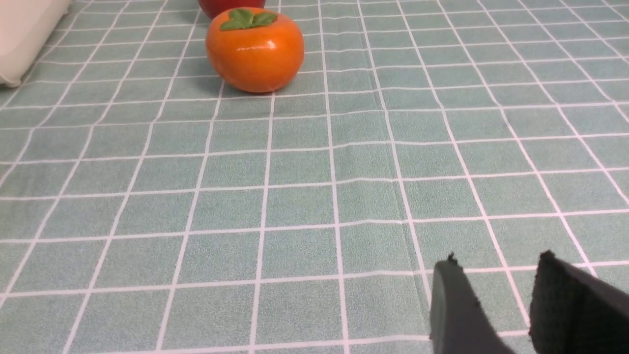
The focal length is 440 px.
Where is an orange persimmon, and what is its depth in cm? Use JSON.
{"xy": [253, 49], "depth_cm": 36.8}
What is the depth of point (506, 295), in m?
0.256
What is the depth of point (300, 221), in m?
0.303
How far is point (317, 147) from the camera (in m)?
0.360
